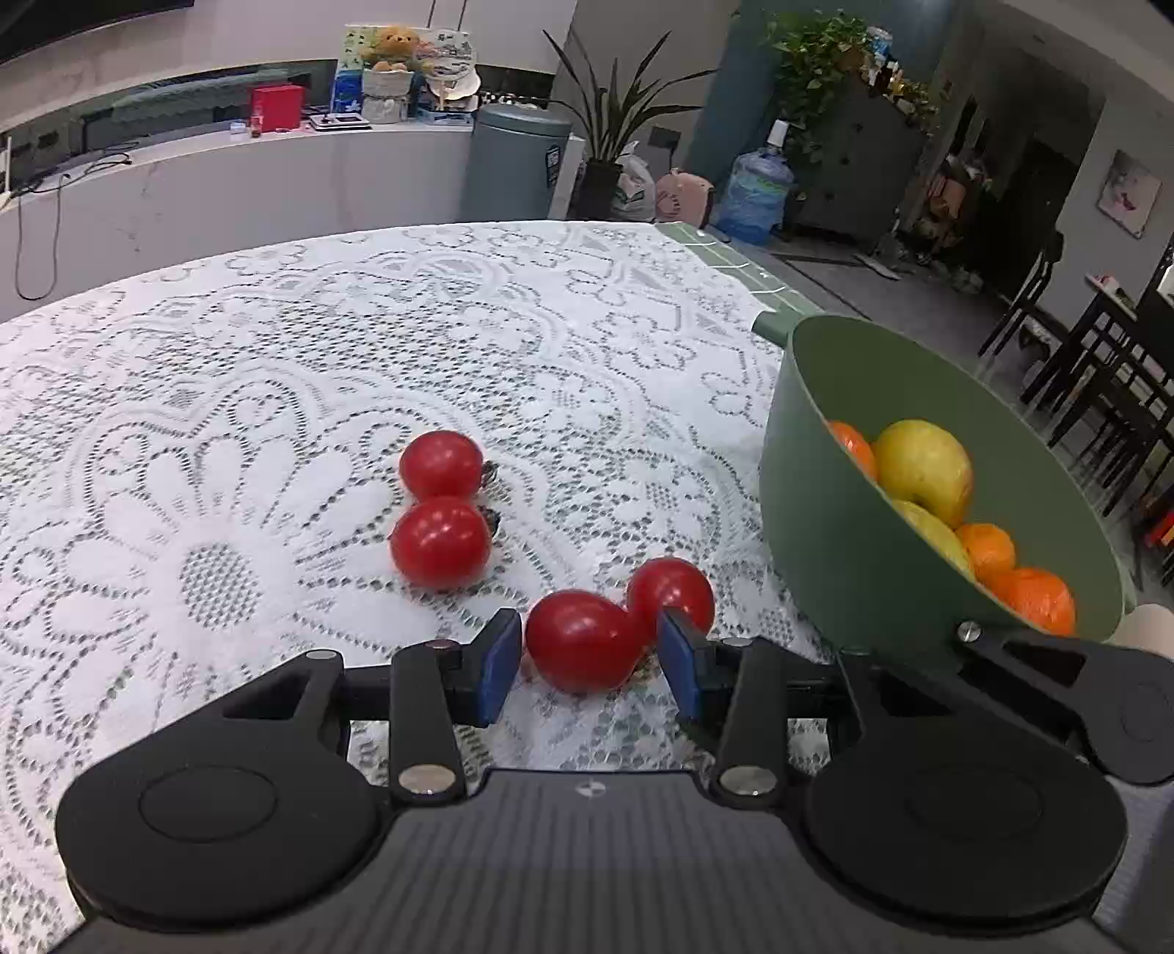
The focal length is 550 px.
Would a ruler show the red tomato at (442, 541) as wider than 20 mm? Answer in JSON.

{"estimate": true}

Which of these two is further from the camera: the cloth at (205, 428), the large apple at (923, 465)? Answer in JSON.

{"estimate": "large apple"}

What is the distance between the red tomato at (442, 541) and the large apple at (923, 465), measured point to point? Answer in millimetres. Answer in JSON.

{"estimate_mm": 216}

